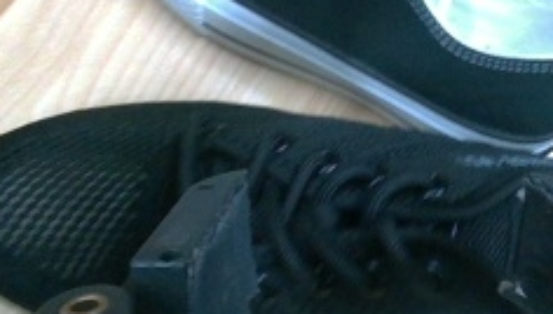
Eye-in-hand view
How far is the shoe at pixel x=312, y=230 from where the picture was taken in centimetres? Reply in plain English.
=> The range from the camera to the shoe at pixel x=312, y=230 is 15.1 cm.
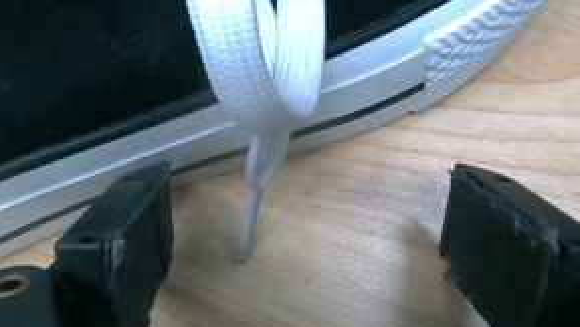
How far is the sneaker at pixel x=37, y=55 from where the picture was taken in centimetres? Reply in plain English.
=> The range from the camera to the sneaker at pixel x=37, y=55 is 7.8 cm.
